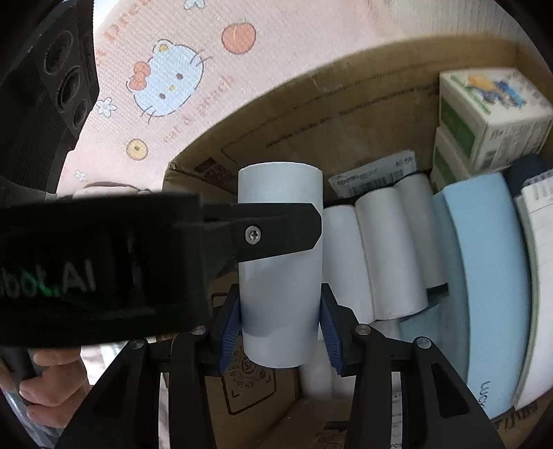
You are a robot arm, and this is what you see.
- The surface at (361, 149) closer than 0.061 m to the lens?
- No.
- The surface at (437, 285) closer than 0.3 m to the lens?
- Yes.
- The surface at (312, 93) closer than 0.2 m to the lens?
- Yes.
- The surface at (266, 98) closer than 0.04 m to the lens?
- No.
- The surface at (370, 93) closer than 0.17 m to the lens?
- Yes.
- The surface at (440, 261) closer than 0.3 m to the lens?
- Yes.
